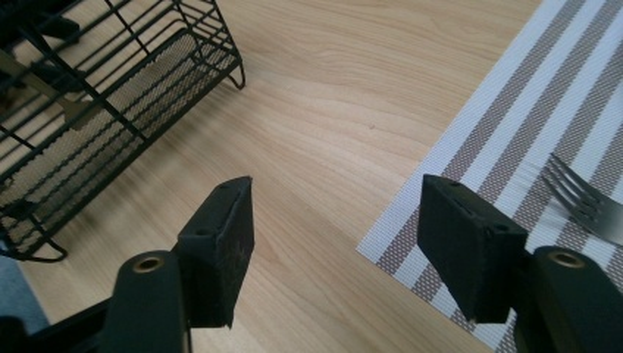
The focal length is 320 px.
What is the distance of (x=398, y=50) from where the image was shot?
10.15 inches

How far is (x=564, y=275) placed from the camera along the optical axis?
6.0cm

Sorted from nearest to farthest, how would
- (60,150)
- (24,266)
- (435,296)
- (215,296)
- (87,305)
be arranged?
(215,296) < (435,296) < (87,305) < (24,266) < (60,150)

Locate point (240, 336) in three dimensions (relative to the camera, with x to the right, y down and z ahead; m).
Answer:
(-0.039, 0.088, 0.176)

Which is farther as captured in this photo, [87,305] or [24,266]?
[24,266]

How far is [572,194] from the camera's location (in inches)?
6.95

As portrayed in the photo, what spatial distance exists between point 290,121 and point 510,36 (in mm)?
181

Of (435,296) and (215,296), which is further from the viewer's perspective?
(435,296)

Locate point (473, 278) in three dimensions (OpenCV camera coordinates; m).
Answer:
(0.037, 0.024, 0.073)

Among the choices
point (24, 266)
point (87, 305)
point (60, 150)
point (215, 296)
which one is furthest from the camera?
point (60, 150)

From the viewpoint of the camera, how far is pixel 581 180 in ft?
0.589

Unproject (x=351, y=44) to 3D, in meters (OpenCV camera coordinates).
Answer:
(0.035, -0.112, 0.271)

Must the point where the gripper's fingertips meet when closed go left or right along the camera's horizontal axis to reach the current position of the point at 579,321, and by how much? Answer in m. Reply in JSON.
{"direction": "right", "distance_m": 0.034}

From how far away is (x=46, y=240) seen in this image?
8.15 inches

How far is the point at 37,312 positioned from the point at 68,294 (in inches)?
0.85

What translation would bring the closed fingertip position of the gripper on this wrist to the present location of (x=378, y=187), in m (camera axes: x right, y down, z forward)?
(0.034, 0.001, 0.090)

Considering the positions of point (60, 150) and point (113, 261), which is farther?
point (60, 150)

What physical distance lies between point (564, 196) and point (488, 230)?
0.489 feet

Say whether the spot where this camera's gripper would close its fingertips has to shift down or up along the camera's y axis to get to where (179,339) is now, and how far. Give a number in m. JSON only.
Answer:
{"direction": "down", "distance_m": 0.018}

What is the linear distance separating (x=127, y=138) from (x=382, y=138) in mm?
212

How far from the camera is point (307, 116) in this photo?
0.793ft

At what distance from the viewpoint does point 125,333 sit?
0.049 meters

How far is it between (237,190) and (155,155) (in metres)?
0.194

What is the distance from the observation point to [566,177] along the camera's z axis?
182 mm

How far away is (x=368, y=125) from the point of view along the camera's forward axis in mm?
228

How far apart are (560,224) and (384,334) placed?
112mm

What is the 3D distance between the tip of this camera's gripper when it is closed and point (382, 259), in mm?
85
